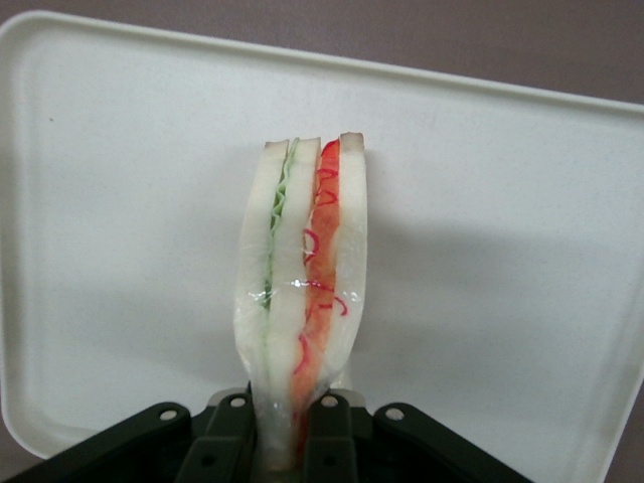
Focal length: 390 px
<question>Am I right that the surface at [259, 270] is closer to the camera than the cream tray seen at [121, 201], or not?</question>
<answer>Yes</answer>
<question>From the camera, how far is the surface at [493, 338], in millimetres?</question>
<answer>About 232 millimetres</answer>
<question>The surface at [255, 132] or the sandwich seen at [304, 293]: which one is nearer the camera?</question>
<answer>The sandwich seen at [304, 293]</answer>
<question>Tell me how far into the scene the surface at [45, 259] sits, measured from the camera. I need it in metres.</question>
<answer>About 0.232 metres</answer>
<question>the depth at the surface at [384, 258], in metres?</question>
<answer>About 0.223 metres</answer>
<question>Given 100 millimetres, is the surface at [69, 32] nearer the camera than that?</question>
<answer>No</answer>
